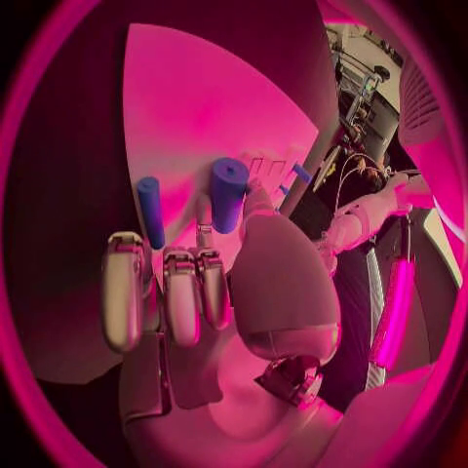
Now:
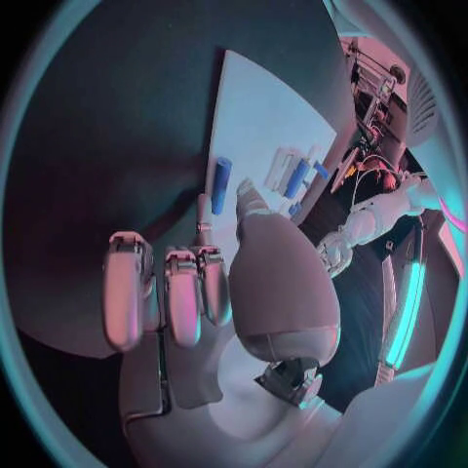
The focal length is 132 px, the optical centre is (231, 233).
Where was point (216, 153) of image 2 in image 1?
[141, 172]
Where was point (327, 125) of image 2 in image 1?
[308, 122]
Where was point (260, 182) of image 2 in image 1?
hidden
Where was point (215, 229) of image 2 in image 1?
hidden
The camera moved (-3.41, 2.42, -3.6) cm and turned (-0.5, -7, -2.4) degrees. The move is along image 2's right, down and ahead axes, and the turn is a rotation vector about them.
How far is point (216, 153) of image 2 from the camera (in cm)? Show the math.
Same point in image 1: (141, 172)
Lens distortion: too large to triangulate
Depth by eye ≈ 11.2 cm
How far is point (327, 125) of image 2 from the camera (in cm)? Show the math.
Same point in image 1: (308, 122)
Lens distortion: too large to triangulate
Depth by eye ≈ 20.3 cm
